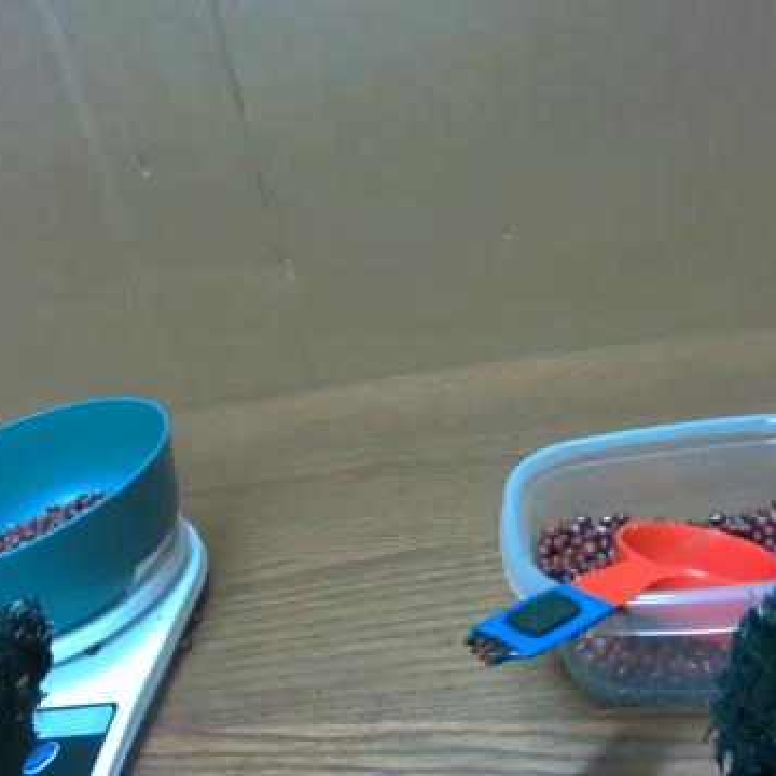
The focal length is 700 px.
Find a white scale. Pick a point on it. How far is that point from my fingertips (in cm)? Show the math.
Where the fingertips would meet: pixel (391, 641), depth ≈ 9.5 cm
White scale: pixel (113, 656), depth ≈ 34.8 cm
Forward = object depth − fingertip depth = 34.8 − 9.5 = 25.3 cm
Right of the fingertips ≈ -13.9 cm
Down from the fingertips ≈ 10.1 cm
Distance = √(forward² + right² + down²) = √(25.3² + (-13.9)² + 10.1²) = 30.6 cm
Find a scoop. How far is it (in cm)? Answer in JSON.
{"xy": [680, 557], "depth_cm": 28.2}
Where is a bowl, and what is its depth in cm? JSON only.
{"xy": [89, 445], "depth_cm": 44.5}
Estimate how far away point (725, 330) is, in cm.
58.7
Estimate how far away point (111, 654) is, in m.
0.349
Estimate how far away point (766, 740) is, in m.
0.086
